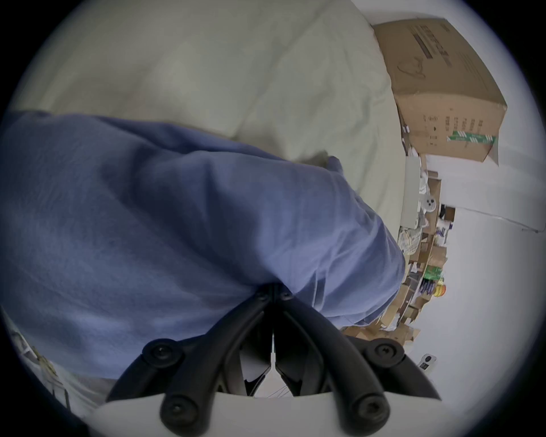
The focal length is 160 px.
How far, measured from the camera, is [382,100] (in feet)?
0.780

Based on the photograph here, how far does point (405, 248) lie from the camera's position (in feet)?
1.745

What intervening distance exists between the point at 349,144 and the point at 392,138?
0.256 m

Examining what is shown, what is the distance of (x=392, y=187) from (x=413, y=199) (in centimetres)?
25.6

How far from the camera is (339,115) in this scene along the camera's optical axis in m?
0.149

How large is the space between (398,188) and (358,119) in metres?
0.328

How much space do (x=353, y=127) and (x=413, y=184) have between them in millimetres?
501

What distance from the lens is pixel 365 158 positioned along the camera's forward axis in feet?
0.656

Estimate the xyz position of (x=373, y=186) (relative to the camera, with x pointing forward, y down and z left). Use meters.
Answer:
(0.230, -0.053, -0.165)

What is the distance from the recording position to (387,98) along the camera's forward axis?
265 millimetres

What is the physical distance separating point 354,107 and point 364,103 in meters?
0.048

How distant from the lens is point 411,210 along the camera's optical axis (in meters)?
0.456

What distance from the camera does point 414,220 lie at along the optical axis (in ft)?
1.465

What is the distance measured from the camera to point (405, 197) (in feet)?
1.549

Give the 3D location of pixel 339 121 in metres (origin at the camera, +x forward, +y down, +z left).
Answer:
(0.151, -0.110, -0.074)

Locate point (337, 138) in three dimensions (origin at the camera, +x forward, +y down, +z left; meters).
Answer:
(0.156, -0.089, -0.071)

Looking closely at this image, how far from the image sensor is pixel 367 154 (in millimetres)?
202
